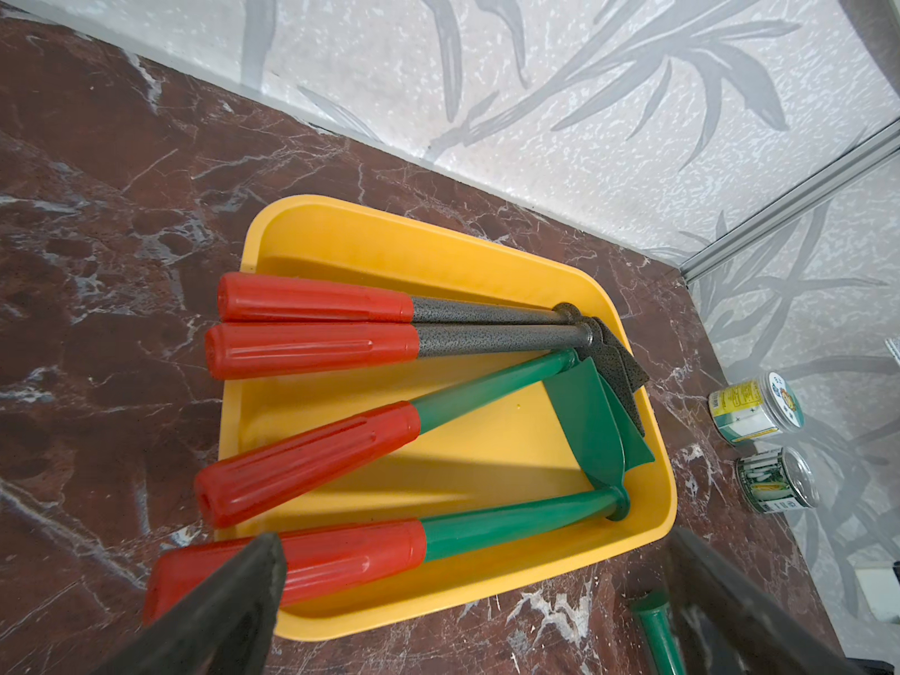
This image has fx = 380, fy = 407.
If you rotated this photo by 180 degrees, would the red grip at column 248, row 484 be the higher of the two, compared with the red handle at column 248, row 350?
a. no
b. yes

b. yes

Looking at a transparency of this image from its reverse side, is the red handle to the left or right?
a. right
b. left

a. right

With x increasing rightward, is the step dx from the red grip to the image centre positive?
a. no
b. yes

b. yes

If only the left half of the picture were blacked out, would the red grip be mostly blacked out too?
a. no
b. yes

b. yes

